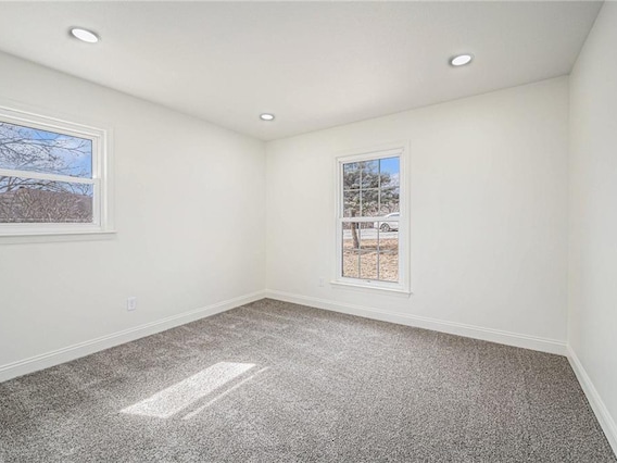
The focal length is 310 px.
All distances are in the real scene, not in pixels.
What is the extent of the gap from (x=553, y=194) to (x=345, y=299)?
248cm

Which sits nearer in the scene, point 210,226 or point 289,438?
point 289,438

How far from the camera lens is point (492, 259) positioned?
9.91 feet

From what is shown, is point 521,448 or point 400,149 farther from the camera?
point 400,149

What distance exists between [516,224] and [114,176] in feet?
12.6

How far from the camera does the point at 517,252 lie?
2.89 m

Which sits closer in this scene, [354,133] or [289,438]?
[289,438]

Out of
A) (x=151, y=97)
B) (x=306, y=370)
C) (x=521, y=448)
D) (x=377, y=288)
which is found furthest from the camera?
(x=377, y=288)

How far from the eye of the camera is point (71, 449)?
168 cm

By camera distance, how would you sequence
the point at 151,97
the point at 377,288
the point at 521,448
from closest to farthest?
the point at 521,448
the point at 151,97
the point at 377,288

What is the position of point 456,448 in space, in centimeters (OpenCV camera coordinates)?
(78, 113, 161)

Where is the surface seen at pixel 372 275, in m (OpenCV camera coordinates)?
(0.81, 0.56, 3.95)

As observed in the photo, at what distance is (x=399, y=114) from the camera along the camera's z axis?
359 centimetres

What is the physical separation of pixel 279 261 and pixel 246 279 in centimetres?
55

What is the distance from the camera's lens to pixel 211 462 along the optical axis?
1.56 m

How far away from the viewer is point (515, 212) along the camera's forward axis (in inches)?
114

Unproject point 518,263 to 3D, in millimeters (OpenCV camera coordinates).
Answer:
(1984, 303, 2883)

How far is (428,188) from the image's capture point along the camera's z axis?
11.1 ft

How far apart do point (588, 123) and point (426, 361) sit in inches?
84.3

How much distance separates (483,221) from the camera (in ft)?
10.0

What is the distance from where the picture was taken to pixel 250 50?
233cm

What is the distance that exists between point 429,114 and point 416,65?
972 mm

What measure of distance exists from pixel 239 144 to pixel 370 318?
2.92 m
